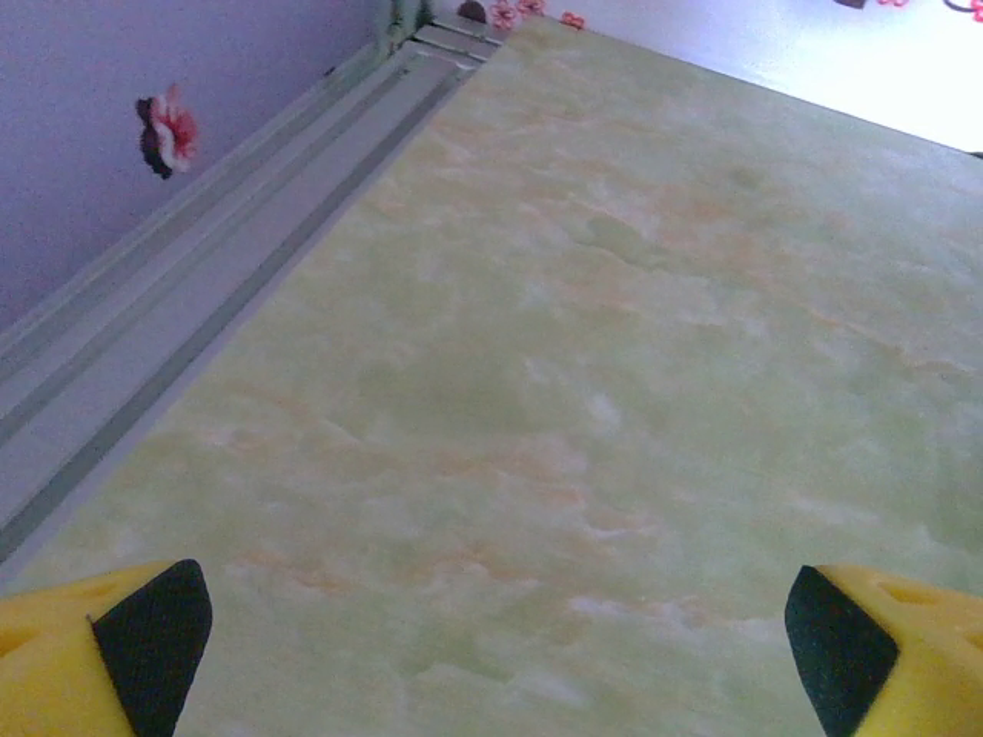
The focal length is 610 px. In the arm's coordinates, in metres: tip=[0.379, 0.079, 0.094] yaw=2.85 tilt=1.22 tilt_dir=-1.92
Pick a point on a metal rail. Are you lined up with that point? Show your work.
Metal rail: pixel (200, 307)
Going straight down, the gripper lands at: (449, 680)
Error right in the picture ≈ -0.107 m
Error up in the picture ≈ 0.132 m
Picture right, in the arm's axes = (cos(yaw), sin(yaw)) = (cos(2.85), sin(2.85)) = (-0.958, 0.287)
Picture up, in the arm's axes = (-sin(yaw), cos(yaw)) = (-0.287, -0.958)
Move = error right × picture right + error up × picture up = -0.107 × (-0.958, 0.287) + 0.132 × (-0.287, -0.958) = (0.065, -0.157) m
Goal = tip + move = (0.379, 0.079) + (0.065, -0.157) = (0.444, -0.078) m
Length of the move = √(0.065² + (-0.157)²) = 0.170 m
Lined up (within 0.02 m)? 0.170 ≥ 0.02, so no
